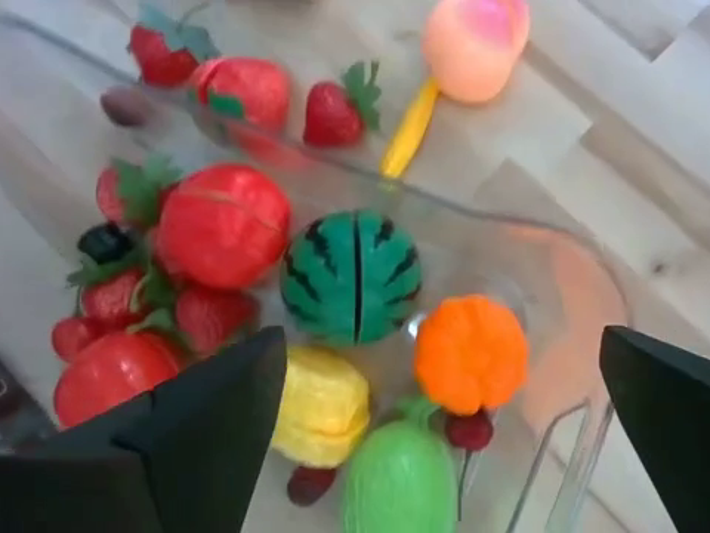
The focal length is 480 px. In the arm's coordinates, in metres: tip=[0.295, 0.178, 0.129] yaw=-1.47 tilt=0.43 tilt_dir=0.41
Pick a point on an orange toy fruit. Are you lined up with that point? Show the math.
Orange toy fruit: pixel (471, 350)
Spot straight below the gripper: (469, 319)
Gap right in the picture ≈ 0.000 m
Gap up in the picture ≈ -0.013 m
Picture right, in the arm's axes = (cos(yaw), sin(yaw)) = (cos(-1.47), sin(-1.47)) = (0.101, -0.995)
Picture up, in the arm's axes = (-sin(yaw), cos(yaw)) = (0.995, 0.101)
Move = gap right · picture right + gap up · picture up = 0.000 · (0.101, -0.995) + (-0.013) · (0.995, 0.101) = (-0.013, -0.001) m
Target = tip + move = (0.295, 0.178) + (-0.013, -0.001) = (0.282, 0.177) m
Distance to move = √((-0.013)² + (-0.001)²) = 0.013 m
Lined up (within 0.02 m)? 0.013 < 0.02, so yes
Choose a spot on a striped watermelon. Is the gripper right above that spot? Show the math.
Striped watermelon: pixel (349, 273)
Spot straight below the gripper: (469, 319)
Gap right in the picture ≈ -0.046 m
Gap up in the picture ≈ 0.019 m
Picture right, in the arm's axes = (cos(yaw), sin(yaw)) = (cos(-1.47), sin(-1.47)) = (0.101, -0.995)
Picture up, in the arm's axes = (-sin(yaw), cos(yaw)) = (0.995, 0.101)
Move = gap right · picture right + gap up · picture up = -0.046 · (0.101, -0.995) + 0.019 · (0.995, 0.101) = (0.014, 0.048) m
Target = tip + move = (0.295, 0.178) + (0.014, 0.048) = (0.309, 0.226) m
Distance to move = √(0.014² + 0.048²) = 0.050 m
Lined up (within 0.02 m)? 0.050 ≥ 0.02, so no
